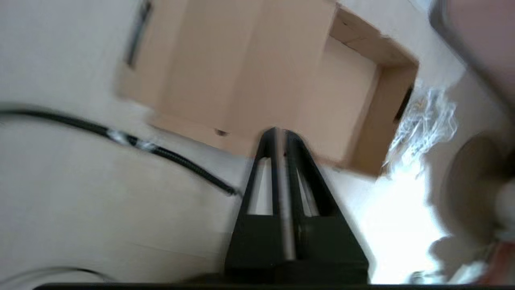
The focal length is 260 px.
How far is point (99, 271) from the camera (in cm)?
61.8
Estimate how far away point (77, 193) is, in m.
0.58
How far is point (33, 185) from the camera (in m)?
0.55
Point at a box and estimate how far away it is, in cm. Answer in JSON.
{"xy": [256, 65], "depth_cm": 59.0}
